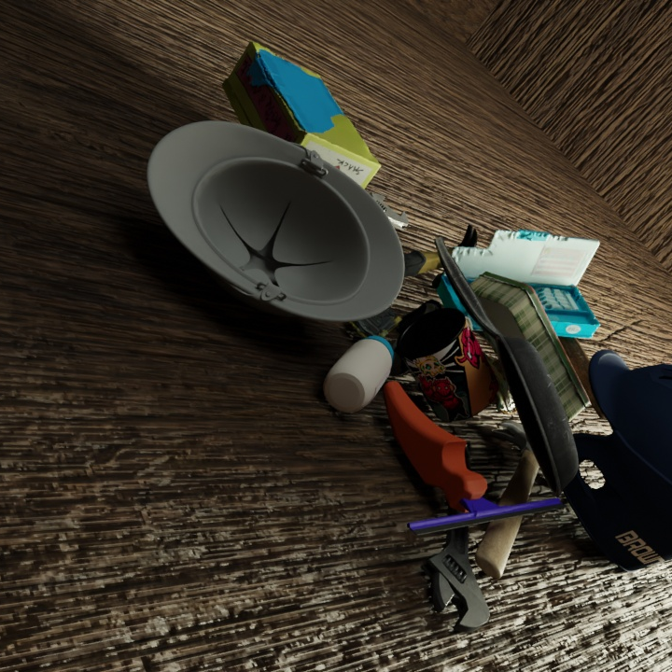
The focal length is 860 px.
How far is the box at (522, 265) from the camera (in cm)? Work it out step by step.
Edges: (438, 295), (598, 322)
True size across the view ≈ 22.6 cm
Apparent size = √((598 − 438)² + (322 − 295)²) = 162 px
Depth = focal length × true size / apparent size = 860 × 22.6 / 162 = 120.0 cm
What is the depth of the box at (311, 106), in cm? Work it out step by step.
Edges: (224, 82), (380, 165)
True size across the view ≈ 21.7 cm
Apparent size = √((380 − 224)² + (165 − 82)²) = 177 px
Depth = focal length × true size / apparent size = 860 × 21.7 / 177 = 105.4 cm
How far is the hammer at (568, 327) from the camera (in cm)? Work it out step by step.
Edges: (535, 286), (600, 414)
True size across the view ≈ 20.8 cm
Apparent size = √((600 − 535)² + (414 − 286)²) = 144 px
Depth = focal length × true size / apparent size = 860 × 20.8 / 144 = 124.2 cm
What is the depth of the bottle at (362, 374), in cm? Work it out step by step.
Edges: (388, 341), (332, 407)
True size across the view ≈ 8.9 cm
Apparent size = √((388 − 332)² + (407 − 341)²) = 87 px
Depth = focal length × true size / apparent size = 860 × 8.9 / 87 = 88.0 cm
